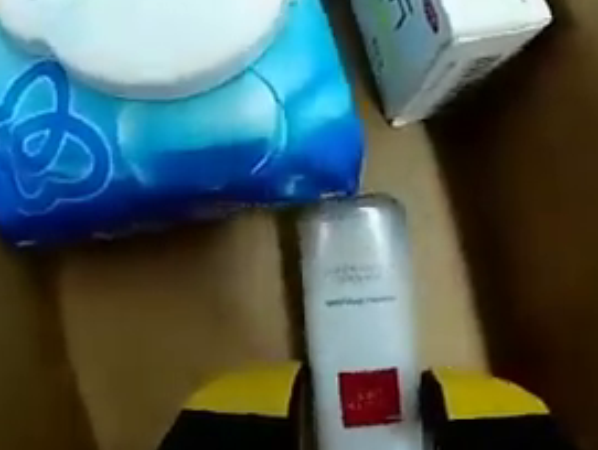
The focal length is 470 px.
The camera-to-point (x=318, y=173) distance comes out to 10.6 cm.
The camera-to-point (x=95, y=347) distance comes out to 13.4 cm.
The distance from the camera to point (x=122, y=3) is 8.3 cm.
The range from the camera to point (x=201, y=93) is 9.0 cm.
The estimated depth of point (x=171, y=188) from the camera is 9.8 cm.
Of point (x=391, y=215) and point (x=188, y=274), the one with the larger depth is point (x=188, y=274).
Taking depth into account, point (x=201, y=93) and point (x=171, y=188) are 2.2 cm apart.
